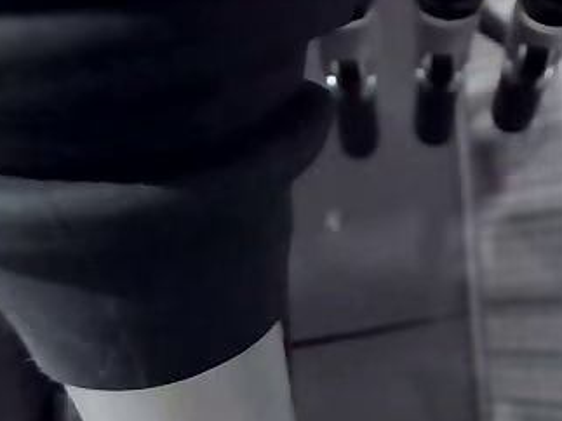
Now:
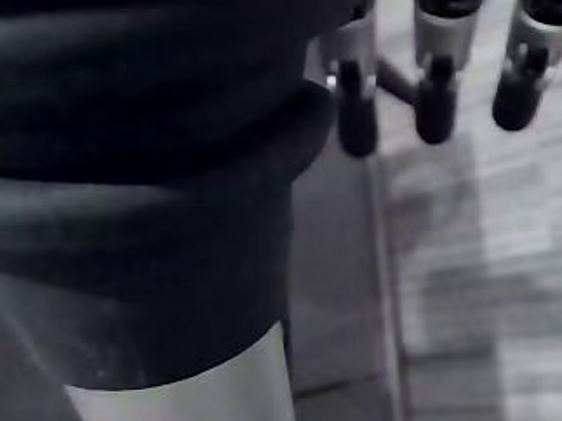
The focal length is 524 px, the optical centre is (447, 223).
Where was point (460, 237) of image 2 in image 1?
[544, 180]
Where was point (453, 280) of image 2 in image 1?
[534, 225]
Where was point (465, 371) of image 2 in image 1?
[545, 316]
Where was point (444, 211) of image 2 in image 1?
[527, 153]
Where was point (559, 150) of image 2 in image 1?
out of view
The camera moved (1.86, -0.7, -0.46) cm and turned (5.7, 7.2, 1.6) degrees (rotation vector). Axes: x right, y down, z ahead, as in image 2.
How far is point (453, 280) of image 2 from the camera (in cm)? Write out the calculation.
Match in image 1: (534, 225)
Lens distortion: small
Without the rotation = (534, 225) rotated by (-5.7, -7.2, -1.6) degrees = (468, 276)
Shift in x = 468 - 453 = 15 px
Pixels from centre = 468 - 447 = 21 px
Depth = (focal length · move right - pixels from centre · move ahead) / shift = (524 · 1.86 - 21 · (-0.46)) / 15 = (974.64 - (-9.66)) / 15 = 984.3 / 15 = 65.6 cm
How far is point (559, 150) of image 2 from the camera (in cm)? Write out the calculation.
Match in image 1: out of view, so can't triangulate
Depth ≈ 60.7 cm
